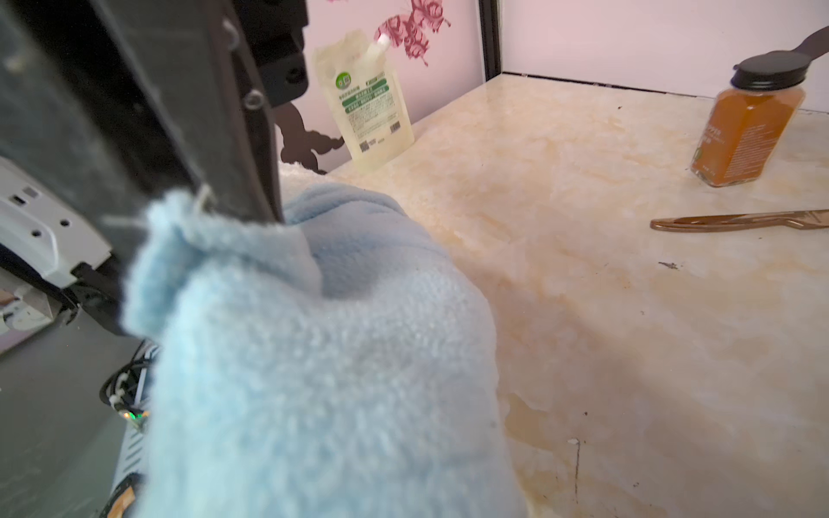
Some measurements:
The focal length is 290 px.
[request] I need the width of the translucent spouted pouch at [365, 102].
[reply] 5.3 inches wide.
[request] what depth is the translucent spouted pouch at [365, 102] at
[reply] Maybe 20.1 inches.
